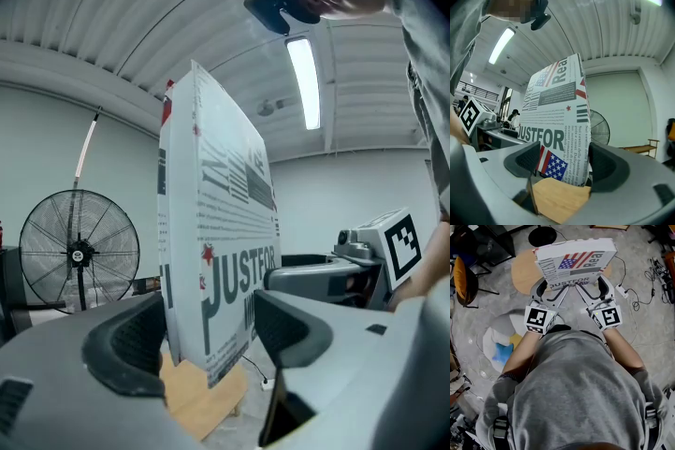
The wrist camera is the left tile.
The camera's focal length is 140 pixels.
- i need the depth for pixel (x=279, y=106)
Answer in m. Number only.
= 1.48
- From pixel (x=279, y=106), how far is pixel (x=269, y=122), in m? Number only.
= 0.31
- How far does the camera sit from pixel (x=150, y=155), in m? Number only.
= 1.48
- What is the Euclidean distance between pixel (x=284, y=207) and pixel (x=300, y=148), in m? Number only.
= 1.14
- Is the camera closer to pixel (x=154, y=279) than to pixel (x=269, y=122)?
= Yes
- What is the direct line distance between pixel (x=150, y=155) and pixel (x=154, y=279), in m? Number only.
= 1.56
- Depth estimate for pixel (x=300, y=148), please. Answer in m. Number only.
= 2.30
- How far from the camera would you say pixel (x=130, y=103) is, in m? Number only.
= 0.99
